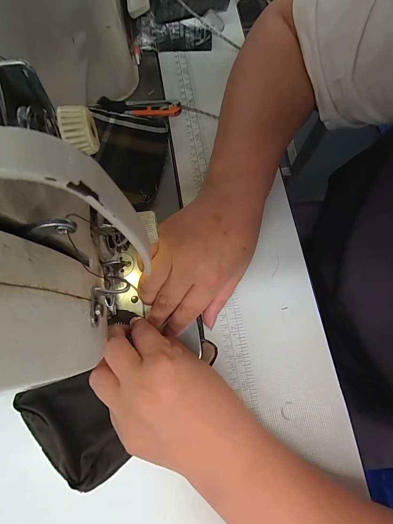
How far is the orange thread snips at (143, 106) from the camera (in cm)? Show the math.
Edge pixels: (95, 105), (181, 110)
Real size ≈ 10.5 cm
Apparent size = √((181 - 95)² + (110 - 105)²) = 86 px
Focal length ≈ 270 px
Distance = focal length × real size / apparent size = 270 × 10.5 / 86 = 33.0 cm
